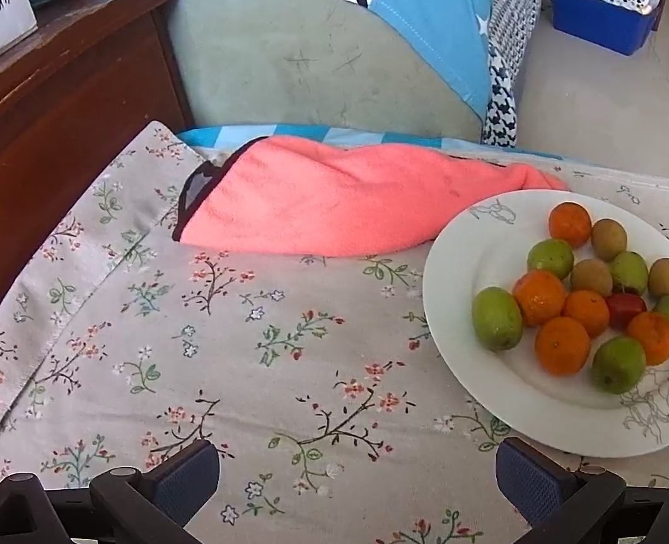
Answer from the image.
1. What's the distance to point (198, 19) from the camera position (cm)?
42.7
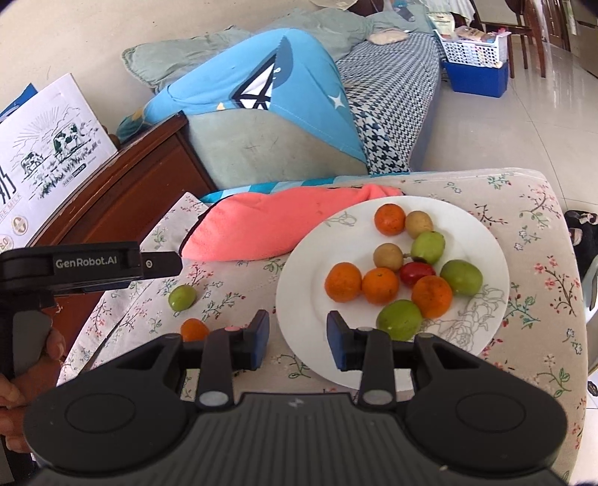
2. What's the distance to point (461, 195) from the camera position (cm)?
28.0
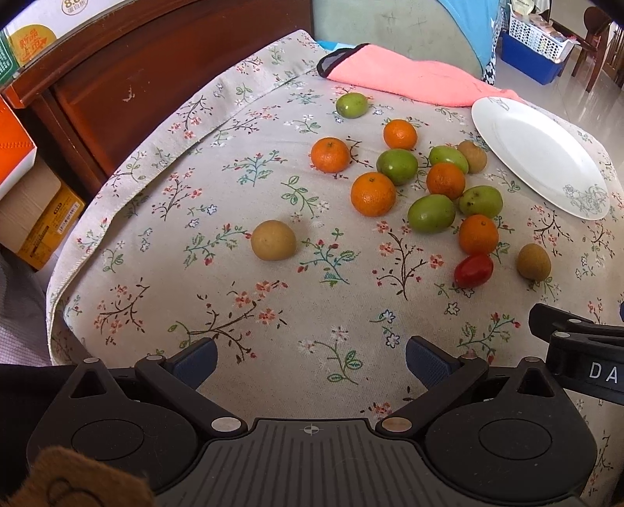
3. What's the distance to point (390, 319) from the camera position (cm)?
18.0
